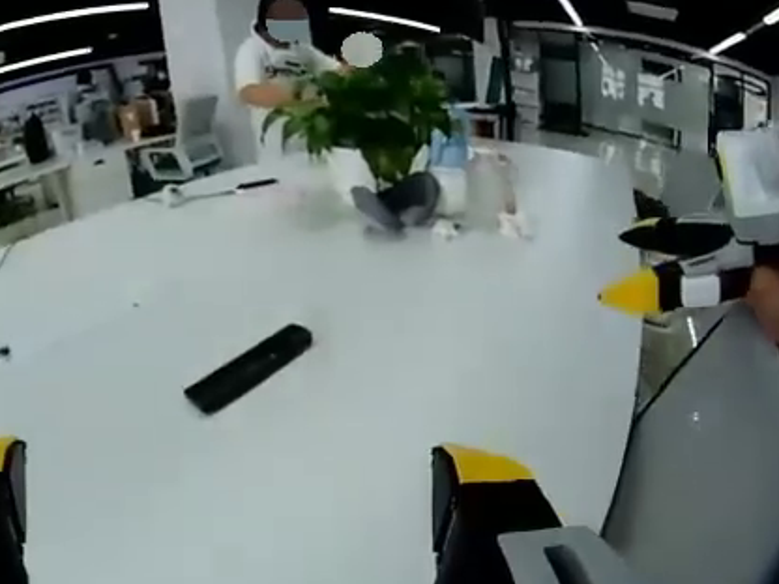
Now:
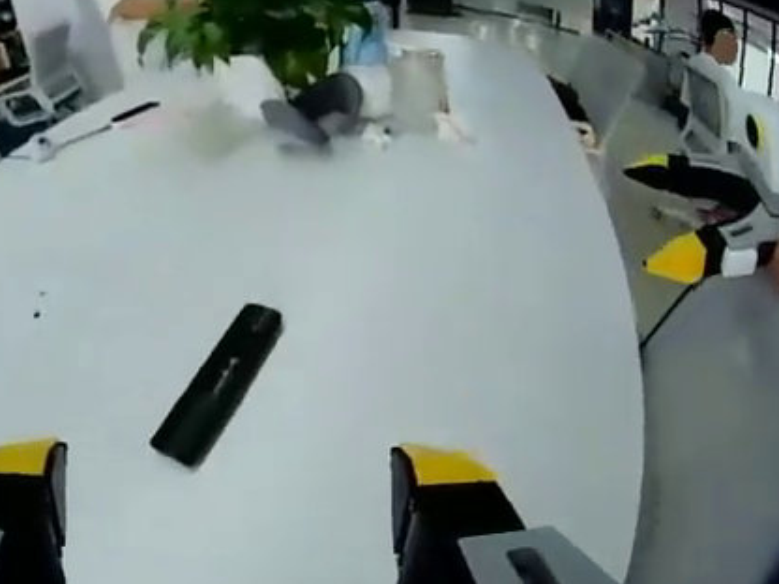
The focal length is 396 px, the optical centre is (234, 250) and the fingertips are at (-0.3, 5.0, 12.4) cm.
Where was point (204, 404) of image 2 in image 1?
[236, 376]
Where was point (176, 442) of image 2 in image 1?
[205, 396]
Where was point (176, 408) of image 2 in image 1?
[215, 374]
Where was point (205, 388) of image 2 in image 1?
[240, 366]
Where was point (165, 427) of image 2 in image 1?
[201, 384]
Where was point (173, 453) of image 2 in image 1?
[199, 403]
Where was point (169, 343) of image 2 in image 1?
[227, 339]
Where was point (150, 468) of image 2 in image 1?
[179, 412]
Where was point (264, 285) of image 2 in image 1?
[313, 317]
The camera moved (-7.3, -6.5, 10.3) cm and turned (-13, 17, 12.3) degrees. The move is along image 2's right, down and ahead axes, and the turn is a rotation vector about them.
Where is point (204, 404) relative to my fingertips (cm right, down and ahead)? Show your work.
Same point in image 1: (236, 376)
Lens distortion: small
With the camera's turn undone = (236, 376) rotated by (13, -17, -12.3) degrees = (136, 294)
Parallax in y = 294 - 404 = -110 px
Pixels from centre = 294 - 250 = 44 px
Depth = (focal length * move down - pixels from centre * move ahead) / parallax = (396 * (-6.5) - 44 * 10.3) / (-110) = (-2574 - 453.2) / (-110) = -3027.2 / (-110) = 27.5 cm
Right of the camera ~ -2.2 cm
Down from the camera ~ 11.3 cm
From the fingertips = (right, down, depth) - fingertips = (-2.2, 11.3, 27.5) - (-0.3, 5.0, 12.4) = (-1.9, 6.3, 15.1) cm
Would the fingertips close on that exact spot? no
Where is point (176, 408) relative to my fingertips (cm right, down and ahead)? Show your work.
Same point in image 1: (215, 374)
Lens distortion: small
With the camera's turn undone = (215, 374) rotated by (13, -17, -12.3) degrees = (114, 298)
Parallax in y = 298 - 408 = -110 px
Pixels from centre = 298 - 250 = 48 px
Depth = (focal length * move down - pixels from centre * move ahead) / parallax = (396 * (-6.5) - 48 * 10.3) / (-110) = (-2574 - 494.4) / (-110) = -3068.4 / (-110) = 27.9 cm
Right of the camera ~ -4.3 cm
Down from the camera ~ 11.8 cm
From the fingertips = (right, down, depth) - fingertips = (-4.3, 11.8, 27.9) - (-0.3, 5.0, 12.4) = (-4.0, 6.8, 15.5) cm
Would the fingertips close on that exact spot? no
